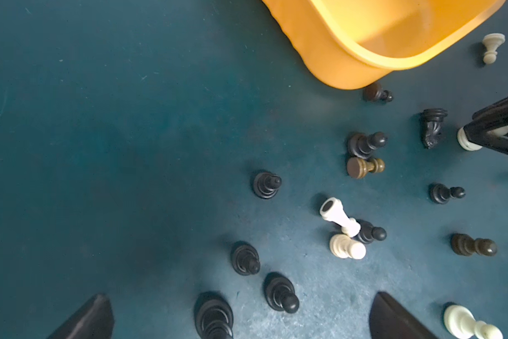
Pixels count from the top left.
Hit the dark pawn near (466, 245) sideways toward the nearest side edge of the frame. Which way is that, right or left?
right
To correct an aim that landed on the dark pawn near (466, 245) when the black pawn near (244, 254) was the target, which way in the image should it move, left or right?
left
